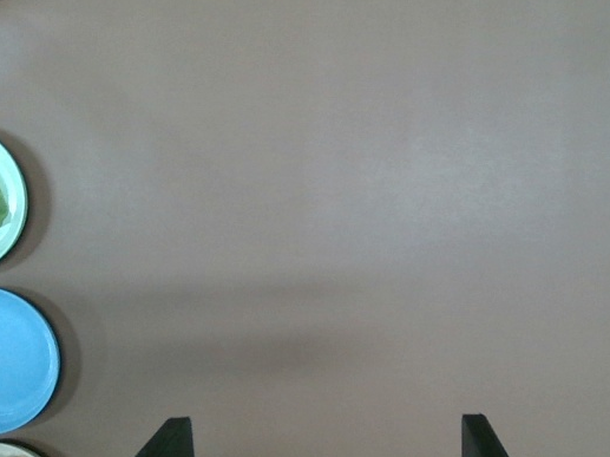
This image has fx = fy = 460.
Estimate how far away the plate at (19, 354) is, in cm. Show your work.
True span ~ 17.4 cm
Edge pixels: (19, 296), (19, 426)
Apparent span = 426 - 296 = 130 px
Distance from the camera = focal length * true span / apparent span = 460 * 17.4 / 130 = 61.6 cm
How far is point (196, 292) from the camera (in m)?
0.607
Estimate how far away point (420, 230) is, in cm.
59.3
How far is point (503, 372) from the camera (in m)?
0.602
